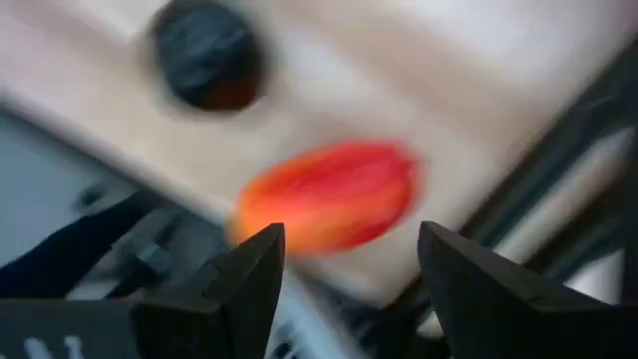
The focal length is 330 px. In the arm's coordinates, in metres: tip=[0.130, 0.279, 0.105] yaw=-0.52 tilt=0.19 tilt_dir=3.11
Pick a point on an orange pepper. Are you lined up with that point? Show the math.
Orange pepper: at (329, 194)
Spot straight below the gripper: (367, 158)
Gap right in the image ≈ -0.018 m
Gap up in the image ≈ -0.015 m
Image right, in the arm's axes = (cos(yaw), sin(yaw)) = (cos(-0.52), sin(-0.52)) = (0.868, -0.497)
Image up, in the arm's axes = (-sin(yaw), cos(yaw)) = (0.497, 0.868)
Move = gap right × image right + gap up × image up = -0.018 × (0.868, -0.497) + (-0.015) × (0.497, 0.868) = (-0.023, -0.004) m
New position = tip + move = (0.130, 0.279) + (-0.023, -0.004) = (0.107, 0.275) m
Length of the move = √((-0.023)² + (-0.004)²) = 0.023 m
Lined up (within 0.02 m)? 0.023 ≥ 0.02, so no
